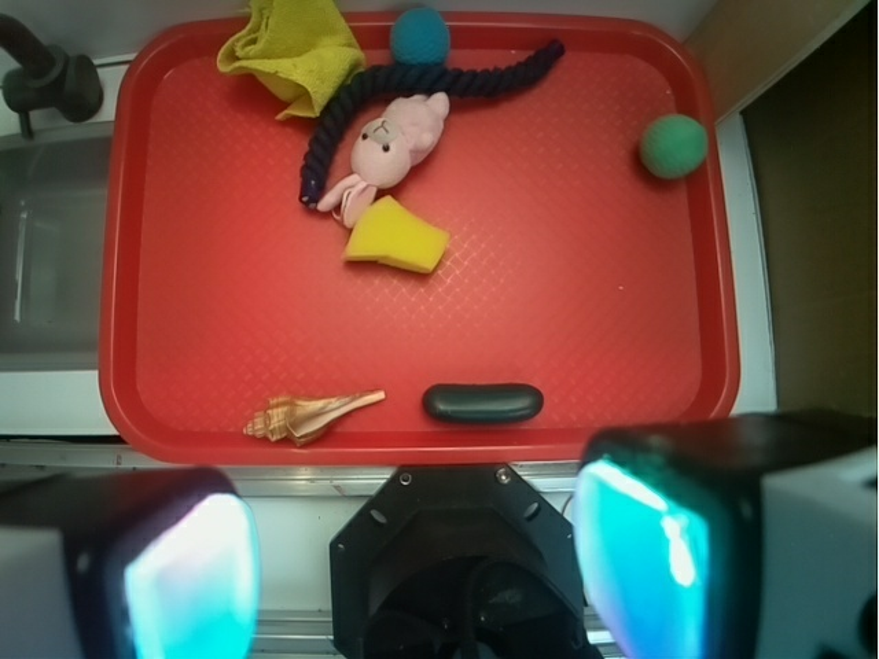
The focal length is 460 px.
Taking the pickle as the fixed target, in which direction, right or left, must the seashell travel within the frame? right
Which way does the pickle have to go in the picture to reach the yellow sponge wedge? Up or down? up
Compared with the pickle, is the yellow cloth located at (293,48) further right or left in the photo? left
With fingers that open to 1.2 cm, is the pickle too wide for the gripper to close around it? yes
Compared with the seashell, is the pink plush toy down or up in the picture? up
